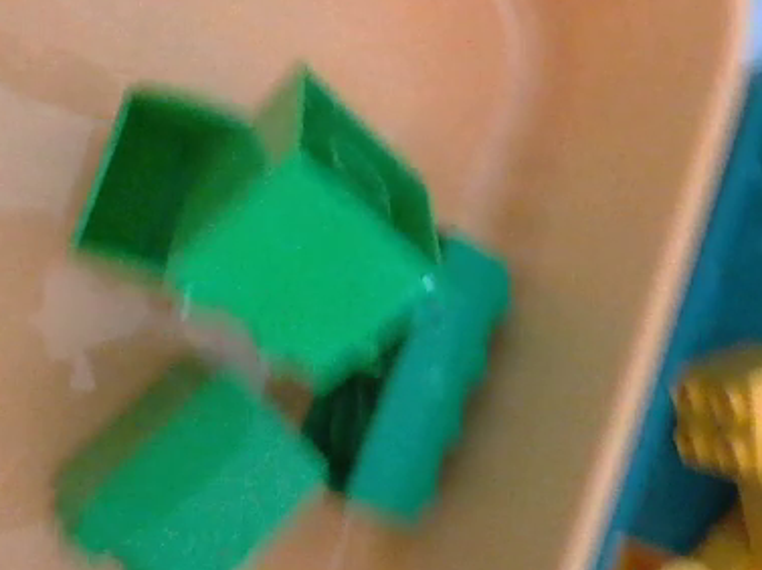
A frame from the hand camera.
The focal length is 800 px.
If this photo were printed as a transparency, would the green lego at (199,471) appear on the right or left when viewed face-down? right
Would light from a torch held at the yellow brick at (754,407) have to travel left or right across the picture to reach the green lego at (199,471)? left
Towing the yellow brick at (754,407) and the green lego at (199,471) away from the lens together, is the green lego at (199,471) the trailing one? yes
